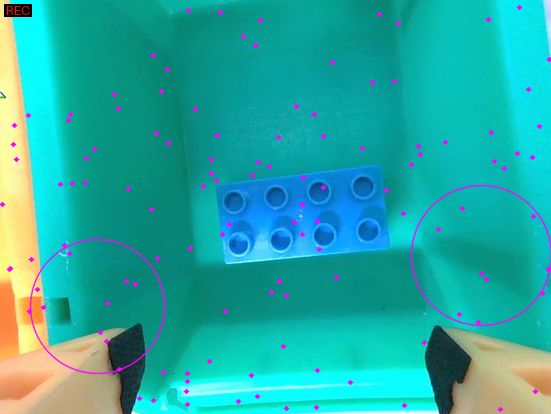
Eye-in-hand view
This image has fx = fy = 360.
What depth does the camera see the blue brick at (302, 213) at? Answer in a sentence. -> The depth is 13.7 cm.
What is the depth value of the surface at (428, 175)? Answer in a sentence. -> The surface at (428, 175) sits about 13.9 cm away.
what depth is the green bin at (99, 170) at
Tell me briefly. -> Estimated at 10.8 cm.
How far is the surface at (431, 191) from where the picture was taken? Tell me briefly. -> Roughly 13.8 cm from the viewpoint.
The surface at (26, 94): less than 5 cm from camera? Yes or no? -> No
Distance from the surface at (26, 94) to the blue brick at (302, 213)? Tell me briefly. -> Somewhere around 9.2 cm.
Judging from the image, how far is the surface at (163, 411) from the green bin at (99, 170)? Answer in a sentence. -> They're about 8.6 cm apart.
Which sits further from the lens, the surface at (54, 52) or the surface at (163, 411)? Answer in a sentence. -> The surface at (163, 411) is the farther one.
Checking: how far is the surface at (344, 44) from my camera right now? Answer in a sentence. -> I'd estimate 15.3 cm.
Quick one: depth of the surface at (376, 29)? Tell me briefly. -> Approximately 15.0 cm.
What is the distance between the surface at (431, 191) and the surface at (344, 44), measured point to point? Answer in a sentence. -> It's about 7.2 cm.
